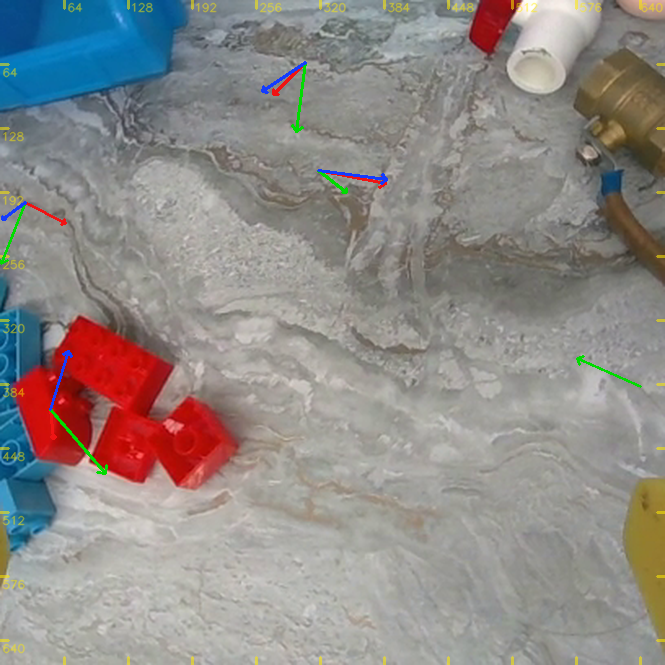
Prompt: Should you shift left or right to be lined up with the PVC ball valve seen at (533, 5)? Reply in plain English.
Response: Right, judging by the image.

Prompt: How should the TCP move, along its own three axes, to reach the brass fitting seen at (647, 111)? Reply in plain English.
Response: The fingertips need to go 155 millimeters right, 16 millimeters up and 224 millimeters forward.

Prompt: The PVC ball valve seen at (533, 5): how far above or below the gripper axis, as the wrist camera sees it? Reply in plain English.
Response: 58 millimeters up relative to the gripper axis.

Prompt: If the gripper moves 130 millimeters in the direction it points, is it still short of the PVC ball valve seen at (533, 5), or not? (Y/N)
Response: Y

